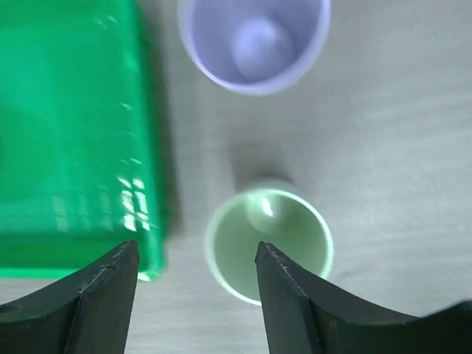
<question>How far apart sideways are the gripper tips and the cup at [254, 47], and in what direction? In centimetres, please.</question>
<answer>right: 4.6</answer>
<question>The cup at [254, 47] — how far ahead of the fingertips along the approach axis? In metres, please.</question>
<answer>0.204</answer>
